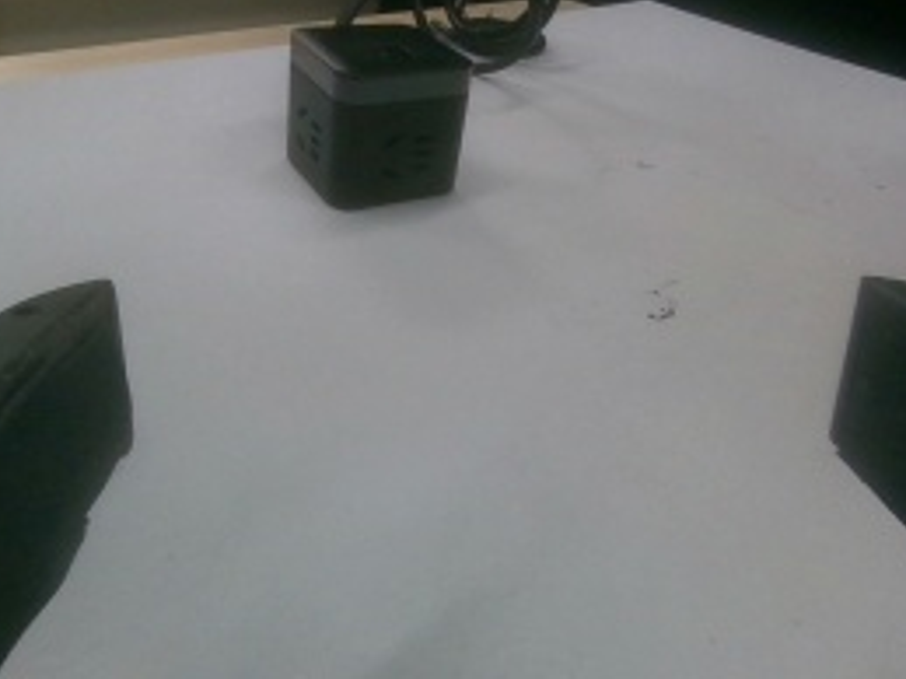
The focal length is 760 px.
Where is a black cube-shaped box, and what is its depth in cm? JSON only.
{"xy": [376, 92], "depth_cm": 28.1}
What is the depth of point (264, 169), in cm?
32.6
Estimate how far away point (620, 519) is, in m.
0.19
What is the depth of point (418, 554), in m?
0.17
